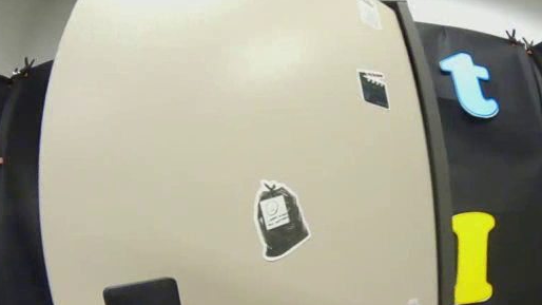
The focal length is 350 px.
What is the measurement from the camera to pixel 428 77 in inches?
15.98

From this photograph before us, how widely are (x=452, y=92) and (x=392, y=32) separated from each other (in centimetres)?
73.8

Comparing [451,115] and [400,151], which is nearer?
[400,151]

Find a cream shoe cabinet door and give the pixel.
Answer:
(221, 209)

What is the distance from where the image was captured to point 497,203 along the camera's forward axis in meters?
0.90

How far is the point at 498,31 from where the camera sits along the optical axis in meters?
1.13

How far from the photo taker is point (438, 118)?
0.39m

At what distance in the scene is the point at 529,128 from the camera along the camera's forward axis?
963 millimetres

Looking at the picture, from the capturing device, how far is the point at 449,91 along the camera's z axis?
1008mm

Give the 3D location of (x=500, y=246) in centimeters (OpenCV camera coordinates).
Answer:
(71.0, 28.7, 86.6)

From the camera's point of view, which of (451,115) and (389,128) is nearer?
(389,128)

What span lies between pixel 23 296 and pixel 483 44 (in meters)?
1.81

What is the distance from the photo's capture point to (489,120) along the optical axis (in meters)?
0.98

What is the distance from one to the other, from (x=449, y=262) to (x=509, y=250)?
774 millimetres

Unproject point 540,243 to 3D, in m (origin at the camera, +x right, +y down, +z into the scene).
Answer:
(0.883, 0.271, 0.852)

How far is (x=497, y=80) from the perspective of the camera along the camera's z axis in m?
1.02

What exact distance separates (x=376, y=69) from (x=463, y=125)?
791 mm
